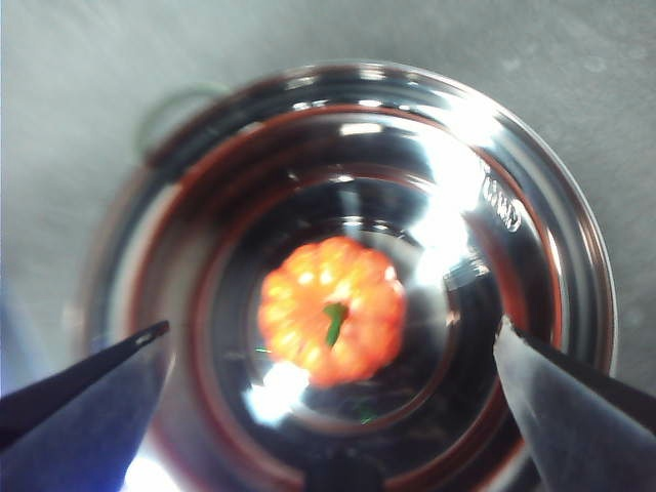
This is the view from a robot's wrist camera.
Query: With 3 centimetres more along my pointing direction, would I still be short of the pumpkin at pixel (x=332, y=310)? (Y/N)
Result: Y
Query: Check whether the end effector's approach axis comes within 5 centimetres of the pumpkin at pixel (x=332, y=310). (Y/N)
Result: Y
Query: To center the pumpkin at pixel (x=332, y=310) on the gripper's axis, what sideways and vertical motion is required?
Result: 0.1 centimetres left, then 3.7 centimetres down
